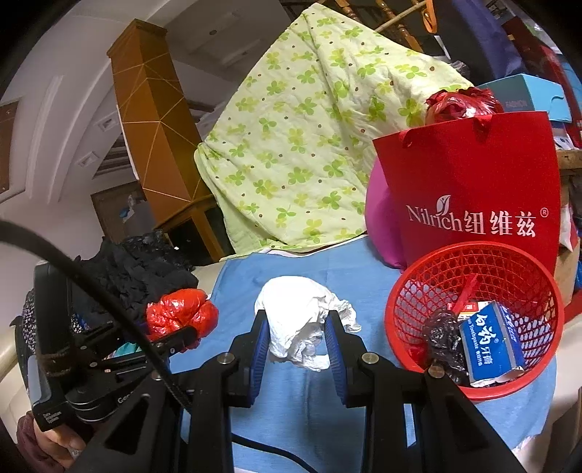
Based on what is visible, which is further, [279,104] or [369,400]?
[279,104]

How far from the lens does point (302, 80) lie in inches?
36.90

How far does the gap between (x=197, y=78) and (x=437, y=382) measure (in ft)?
12.309

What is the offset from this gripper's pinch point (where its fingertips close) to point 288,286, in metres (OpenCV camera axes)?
(-0.005, -0.017, 0.010)

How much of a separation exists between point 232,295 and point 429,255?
740 millimetres

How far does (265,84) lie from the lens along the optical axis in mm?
999

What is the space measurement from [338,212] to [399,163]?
27.78 inches

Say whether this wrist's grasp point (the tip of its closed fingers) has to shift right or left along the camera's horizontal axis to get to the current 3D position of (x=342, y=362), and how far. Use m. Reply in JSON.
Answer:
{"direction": "right", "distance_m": 0.017}

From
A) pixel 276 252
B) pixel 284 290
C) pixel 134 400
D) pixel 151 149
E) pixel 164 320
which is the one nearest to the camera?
pixel 134 400

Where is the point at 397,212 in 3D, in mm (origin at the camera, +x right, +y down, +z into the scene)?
(214, -91, 425)

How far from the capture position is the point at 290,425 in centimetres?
27.6

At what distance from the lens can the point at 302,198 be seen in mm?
1141

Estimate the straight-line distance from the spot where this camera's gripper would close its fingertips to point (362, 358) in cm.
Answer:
5.8

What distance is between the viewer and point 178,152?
1120 mm

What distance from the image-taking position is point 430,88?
0.410 meters

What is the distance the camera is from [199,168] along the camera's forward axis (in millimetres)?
1249

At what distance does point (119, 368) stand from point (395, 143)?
1.482ft

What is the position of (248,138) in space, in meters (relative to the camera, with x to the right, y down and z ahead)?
(-0.268, -0.682, 1.144)

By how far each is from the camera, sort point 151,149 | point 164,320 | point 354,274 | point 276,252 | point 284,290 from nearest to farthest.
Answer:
point 284,290 → point 164,320 → point 354,274 → point 276,252 → point 151,149

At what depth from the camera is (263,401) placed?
0.338 metres

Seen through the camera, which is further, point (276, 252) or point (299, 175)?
point (299, 175)

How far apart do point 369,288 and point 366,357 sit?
48.4 cm

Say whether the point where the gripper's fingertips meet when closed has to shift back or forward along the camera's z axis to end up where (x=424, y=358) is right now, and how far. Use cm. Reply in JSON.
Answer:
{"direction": "forward", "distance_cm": 7.8}

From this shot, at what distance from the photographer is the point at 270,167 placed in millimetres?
1161

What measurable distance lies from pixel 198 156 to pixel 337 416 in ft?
4.832

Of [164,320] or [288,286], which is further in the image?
[164,320]

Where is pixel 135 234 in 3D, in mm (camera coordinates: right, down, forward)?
(-3105, -425, 3534)
